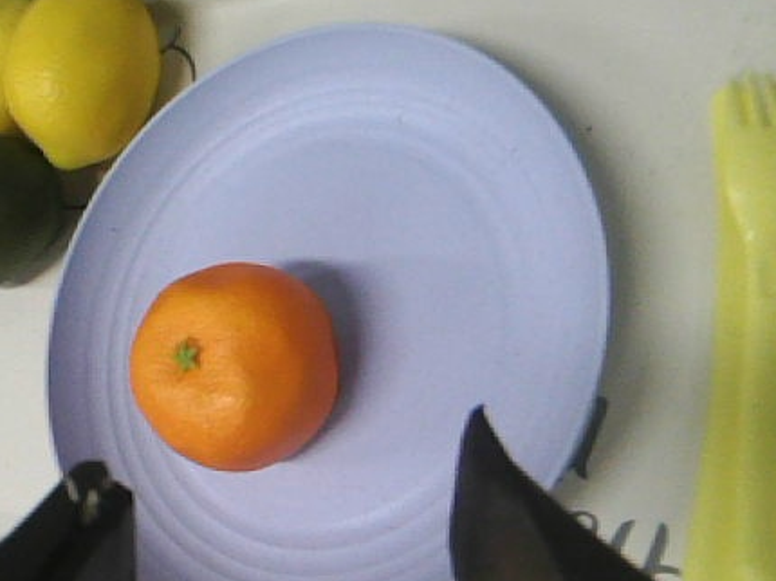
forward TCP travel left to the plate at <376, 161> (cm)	24.3
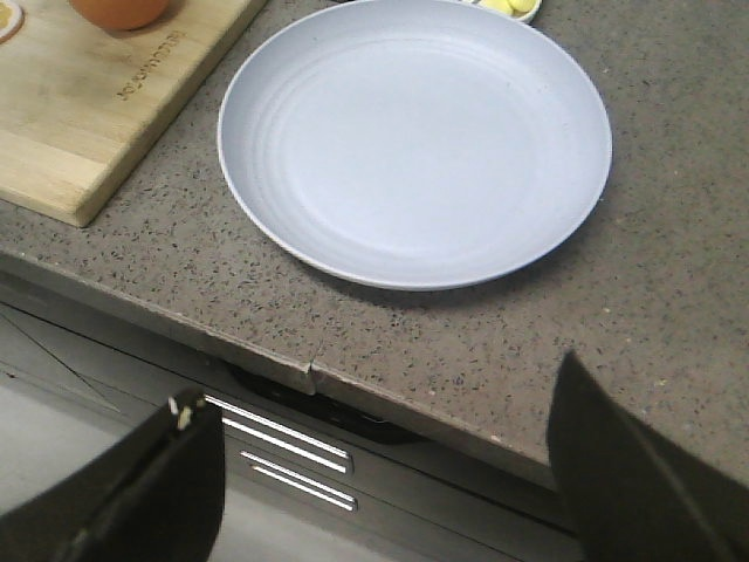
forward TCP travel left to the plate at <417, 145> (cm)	26.8
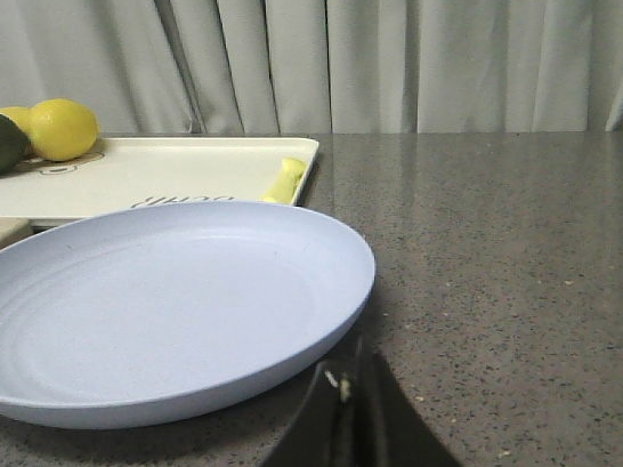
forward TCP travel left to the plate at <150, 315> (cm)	18.6
